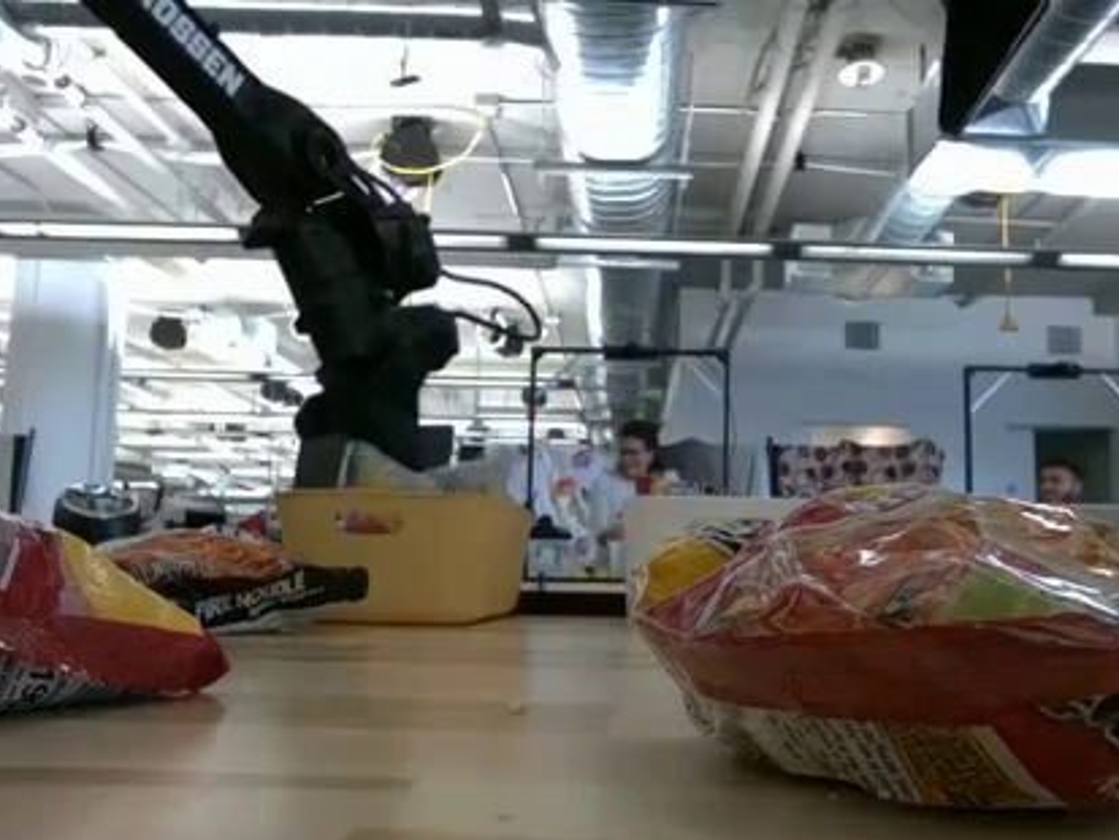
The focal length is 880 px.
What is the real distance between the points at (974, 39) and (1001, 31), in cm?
1.3
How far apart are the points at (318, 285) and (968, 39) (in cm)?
46.0
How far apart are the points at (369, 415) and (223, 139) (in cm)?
21.8
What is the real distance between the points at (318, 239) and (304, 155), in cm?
5.8
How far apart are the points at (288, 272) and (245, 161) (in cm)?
8.1
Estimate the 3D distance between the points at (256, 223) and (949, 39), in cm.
47.6
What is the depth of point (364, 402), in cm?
63.8
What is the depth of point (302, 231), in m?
0.65
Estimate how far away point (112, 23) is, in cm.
56.2
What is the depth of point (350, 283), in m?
0.66
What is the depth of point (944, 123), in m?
0.45
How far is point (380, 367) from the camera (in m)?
0.64
